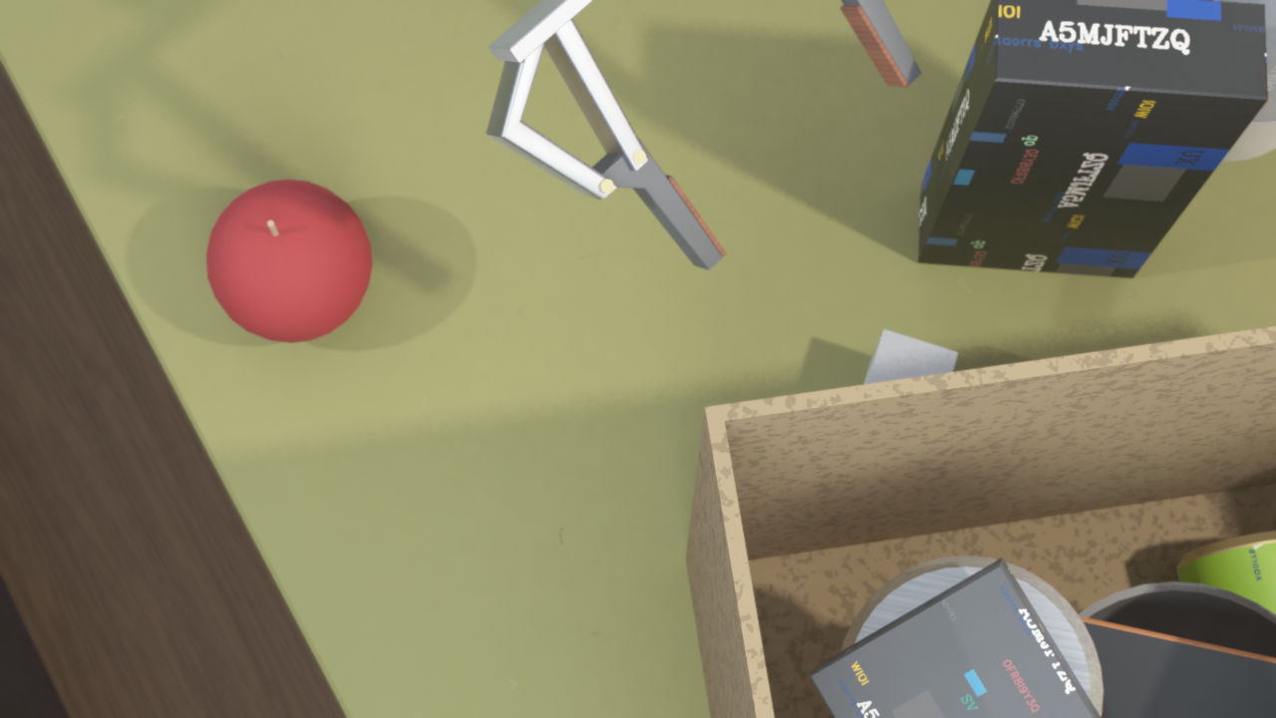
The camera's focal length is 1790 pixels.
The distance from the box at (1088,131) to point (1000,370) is 15.0 cm.
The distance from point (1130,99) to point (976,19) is 20.6 cm.
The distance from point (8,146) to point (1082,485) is 119.2 cm.
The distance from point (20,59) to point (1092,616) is 51.6 cm.
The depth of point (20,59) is 79.7 cm.
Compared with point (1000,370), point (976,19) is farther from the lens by 28.1 cm.
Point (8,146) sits 159.3 cm from the camera.
